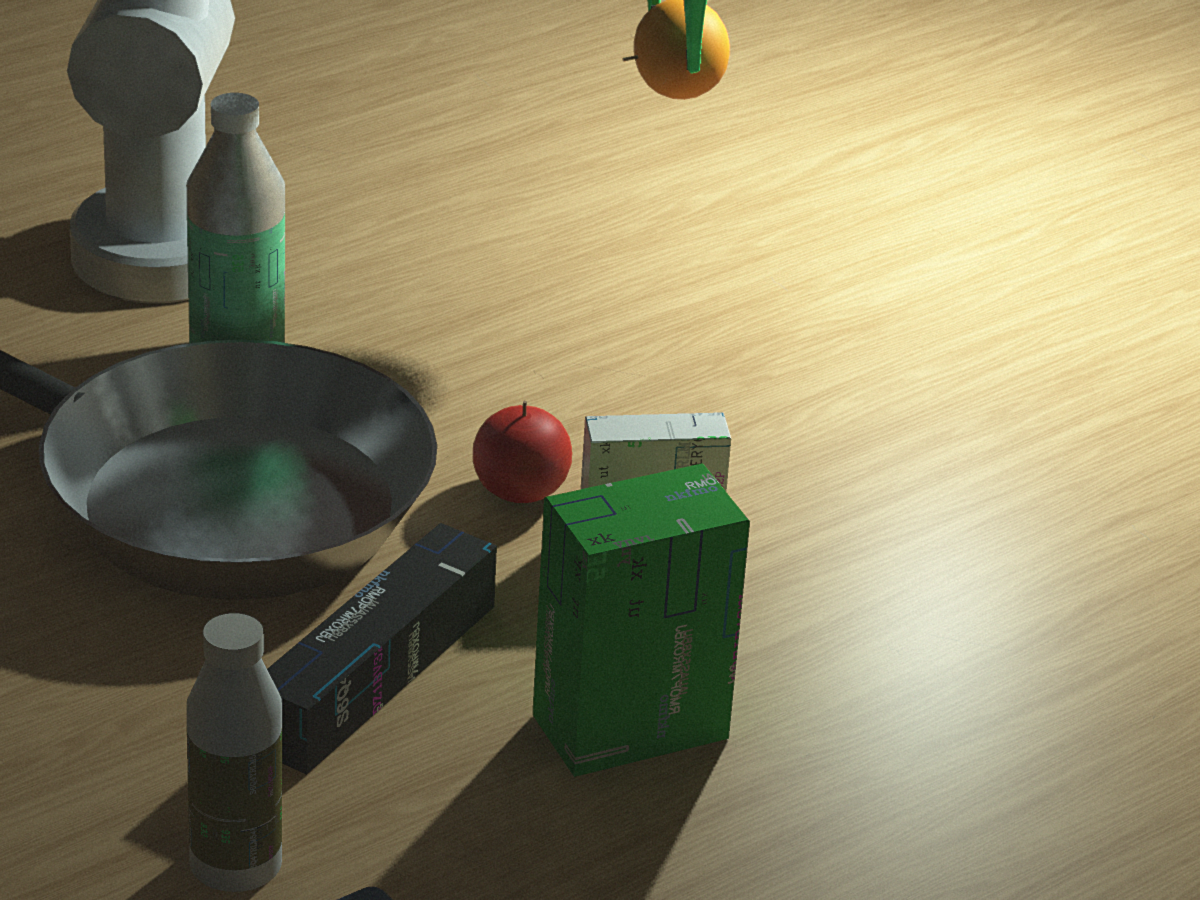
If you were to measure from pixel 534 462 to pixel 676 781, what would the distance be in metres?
0.264

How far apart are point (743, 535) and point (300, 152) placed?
731 millimetres

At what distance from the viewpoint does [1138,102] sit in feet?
8.218

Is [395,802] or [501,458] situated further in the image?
[501,458]

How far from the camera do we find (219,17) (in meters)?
2.140

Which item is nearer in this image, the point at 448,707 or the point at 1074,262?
the point at 448,707

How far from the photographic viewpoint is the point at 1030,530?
6.627 ft

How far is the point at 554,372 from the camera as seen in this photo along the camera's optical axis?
214.1 centimetres

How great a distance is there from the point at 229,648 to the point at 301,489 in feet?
1.264

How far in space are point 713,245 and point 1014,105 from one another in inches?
13.11

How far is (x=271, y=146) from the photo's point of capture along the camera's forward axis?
2373mm

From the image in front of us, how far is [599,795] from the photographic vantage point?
1.787m

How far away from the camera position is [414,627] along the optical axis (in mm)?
1840

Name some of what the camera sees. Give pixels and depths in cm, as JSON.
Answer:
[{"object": "box", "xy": [381, 641], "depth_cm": 181.5}, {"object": "pan", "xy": [232, 463], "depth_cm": 202.6}]

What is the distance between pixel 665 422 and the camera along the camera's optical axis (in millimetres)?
1951

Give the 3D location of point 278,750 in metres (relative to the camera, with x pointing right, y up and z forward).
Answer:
(-0.165, -0.155, 1.674)

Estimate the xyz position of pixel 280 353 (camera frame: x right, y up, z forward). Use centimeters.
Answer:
(-20.3, 6.1, 206.7)

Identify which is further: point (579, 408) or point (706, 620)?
point (579, 408)
